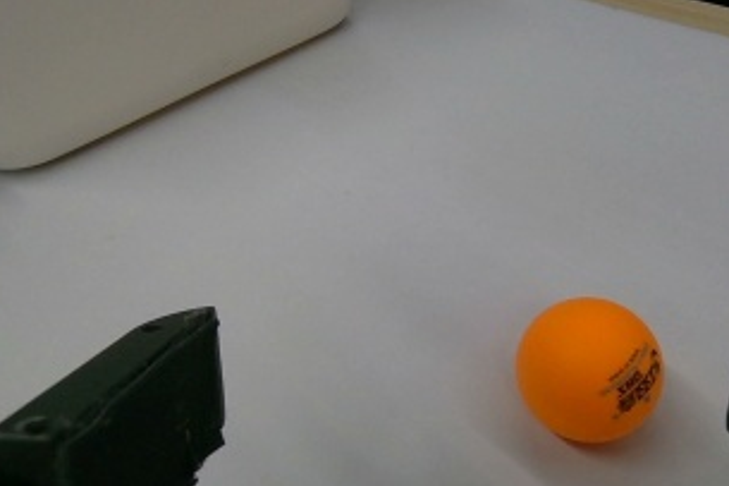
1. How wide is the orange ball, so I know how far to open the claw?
Edge to edge, the orange ball spans 38 mm.
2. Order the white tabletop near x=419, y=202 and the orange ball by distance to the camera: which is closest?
Between the white tabletop and the orange ball, the lens is nearest to the orange ball.
